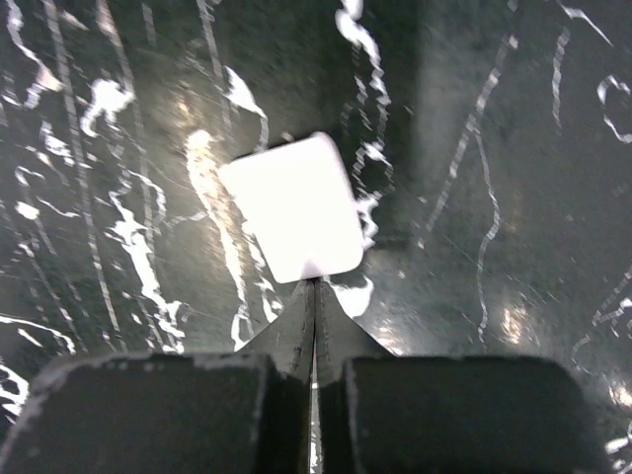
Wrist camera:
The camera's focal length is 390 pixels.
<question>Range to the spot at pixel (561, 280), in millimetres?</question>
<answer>Roughly 147 mm.</answer>
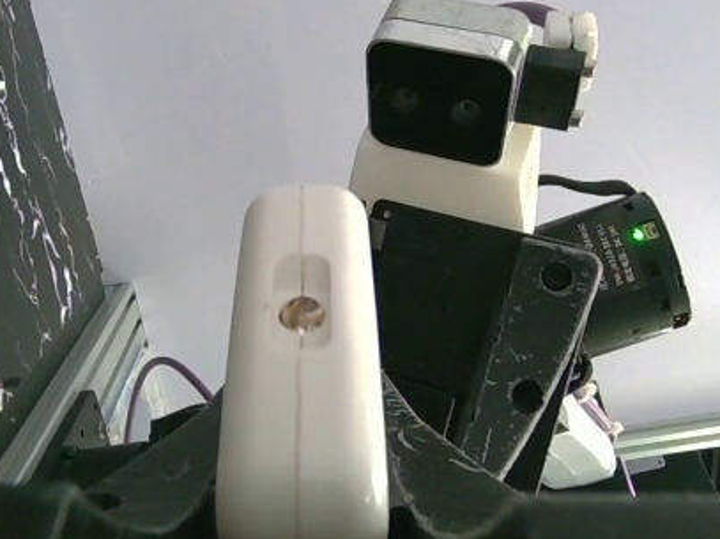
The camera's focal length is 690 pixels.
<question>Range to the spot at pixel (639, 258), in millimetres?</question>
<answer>Roughly 261 mm.</answer>
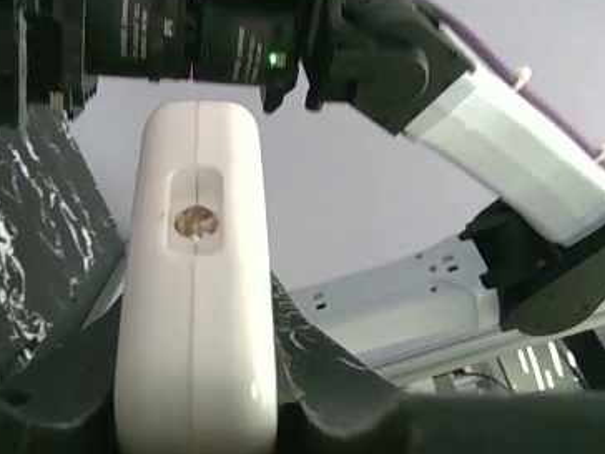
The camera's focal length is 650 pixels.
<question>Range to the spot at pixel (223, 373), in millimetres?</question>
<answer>Roughly 69 mm.</answer>
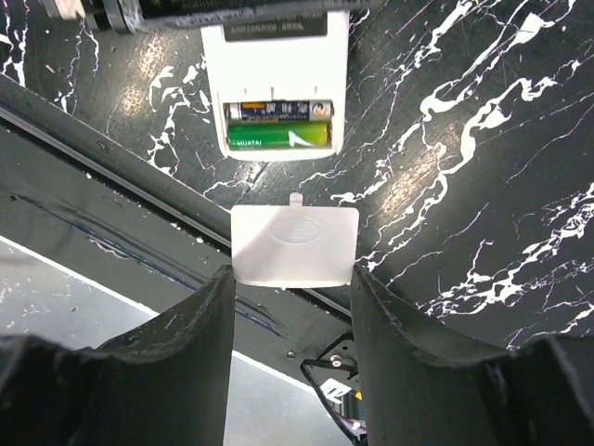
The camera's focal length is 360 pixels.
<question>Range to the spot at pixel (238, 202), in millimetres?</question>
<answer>Roughly 333 mm.</answer>
